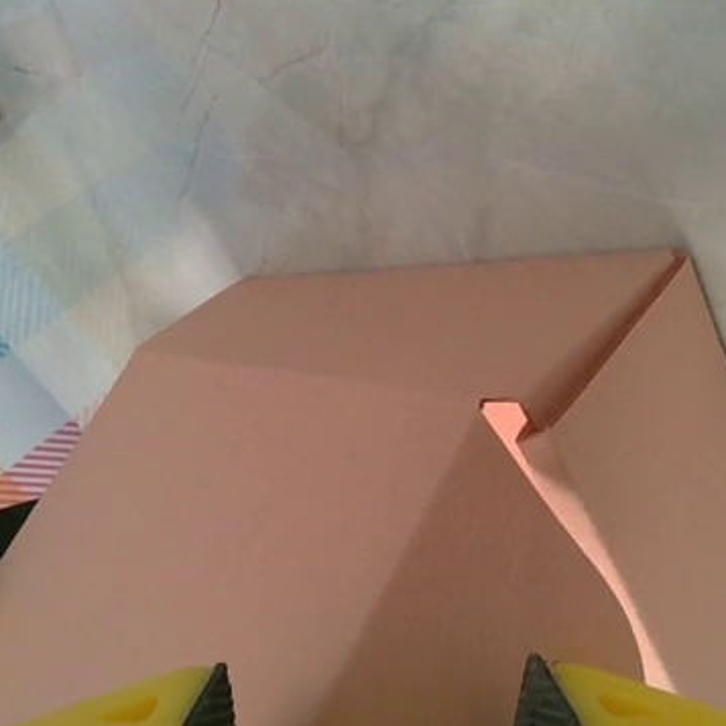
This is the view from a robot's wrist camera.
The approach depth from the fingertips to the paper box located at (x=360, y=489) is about 2.8 cm.
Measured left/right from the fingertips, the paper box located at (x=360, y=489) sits 0.2 cm left.
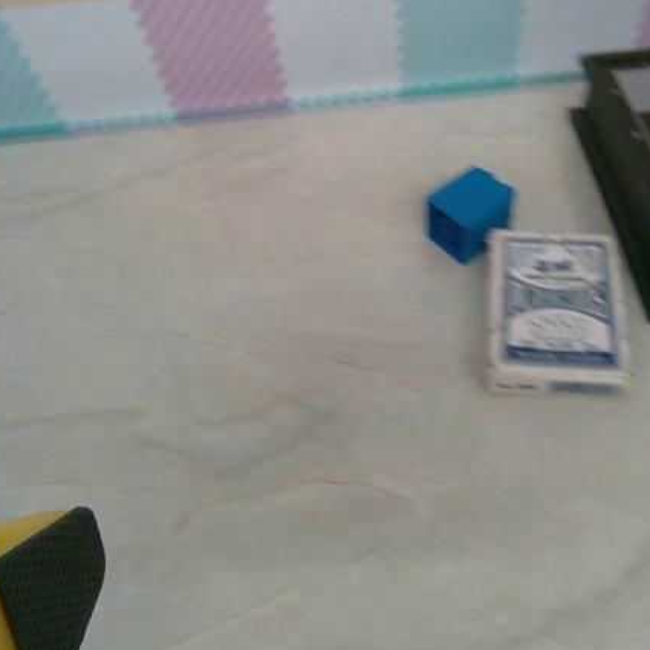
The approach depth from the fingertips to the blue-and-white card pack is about 18.3 cm.
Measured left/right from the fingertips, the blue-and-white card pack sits 8.0 cm right.
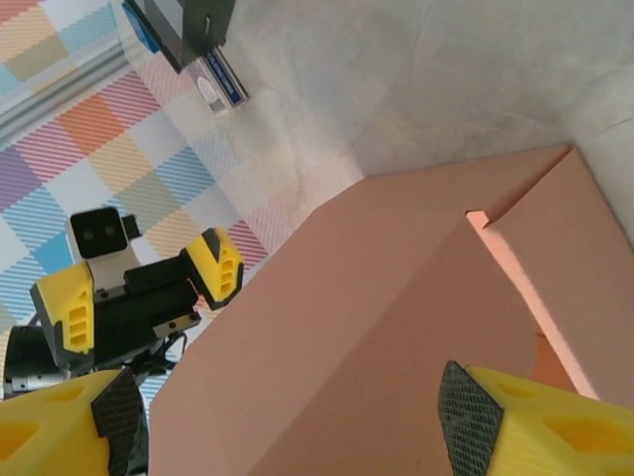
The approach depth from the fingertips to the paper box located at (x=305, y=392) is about 2.7 cm.
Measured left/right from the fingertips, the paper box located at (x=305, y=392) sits 0.5 cm right.
